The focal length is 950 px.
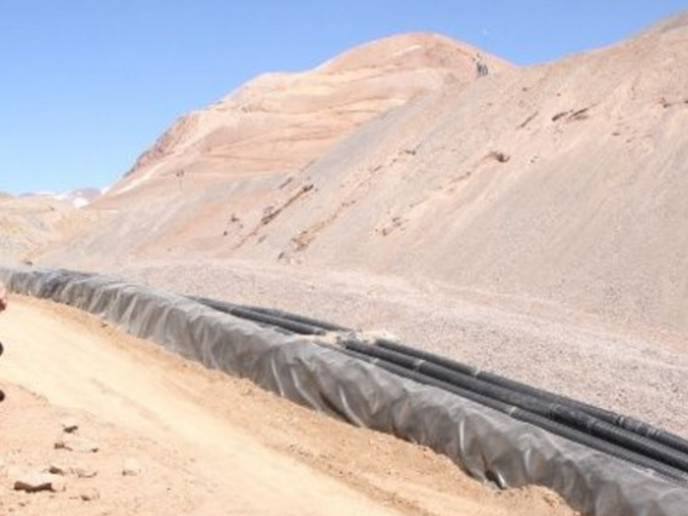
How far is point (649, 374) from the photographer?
1231cm

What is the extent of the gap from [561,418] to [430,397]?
1232mm

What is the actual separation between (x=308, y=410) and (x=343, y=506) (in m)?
3.07

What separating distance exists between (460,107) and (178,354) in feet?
64.2

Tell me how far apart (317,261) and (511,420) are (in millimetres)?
16401

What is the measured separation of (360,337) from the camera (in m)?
11.8

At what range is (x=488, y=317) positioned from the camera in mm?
15599

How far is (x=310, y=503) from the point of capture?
240 inches

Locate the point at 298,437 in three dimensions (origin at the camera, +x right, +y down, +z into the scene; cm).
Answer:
(-40, 158, 832)

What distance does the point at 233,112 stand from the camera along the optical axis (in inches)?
2736

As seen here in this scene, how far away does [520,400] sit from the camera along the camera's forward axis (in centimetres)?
912

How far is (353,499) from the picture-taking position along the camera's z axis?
21.2 ft

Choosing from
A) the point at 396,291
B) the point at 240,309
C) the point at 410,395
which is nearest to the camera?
the point at 410,395

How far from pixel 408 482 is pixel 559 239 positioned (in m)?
13.4

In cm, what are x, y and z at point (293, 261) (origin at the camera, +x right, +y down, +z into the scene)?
(-132, 8, 2458)

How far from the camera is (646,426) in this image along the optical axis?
8.61 metres

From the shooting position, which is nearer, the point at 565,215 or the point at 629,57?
the point at 565,215

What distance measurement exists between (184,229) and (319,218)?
9.60 metres

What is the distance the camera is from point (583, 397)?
1105cm

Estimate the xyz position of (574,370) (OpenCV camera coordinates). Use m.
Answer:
(2.86, 1.40, 12.18)

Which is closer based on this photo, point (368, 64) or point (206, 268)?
point (206, 268)

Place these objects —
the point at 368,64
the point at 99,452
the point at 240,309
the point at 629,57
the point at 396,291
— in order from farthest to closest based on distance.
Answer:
the point at 368,64 → the point at 629,57 → the point at 396,291 → the point at 240,309 → the point at 99,452

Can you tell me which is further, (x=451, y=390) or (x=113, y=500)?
(x=451, y=390)
